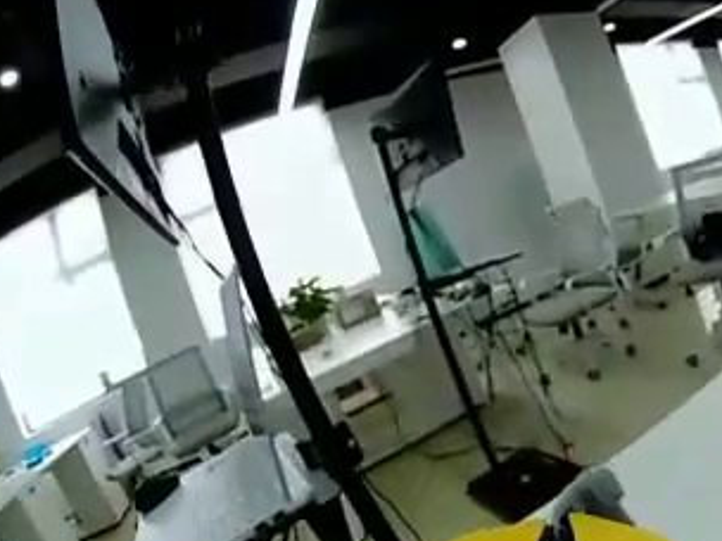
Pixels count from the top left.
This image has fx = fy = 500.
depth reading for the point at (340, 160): 470 cm
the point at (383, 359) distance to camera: 195 cm
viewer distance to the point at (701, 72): 457 cm
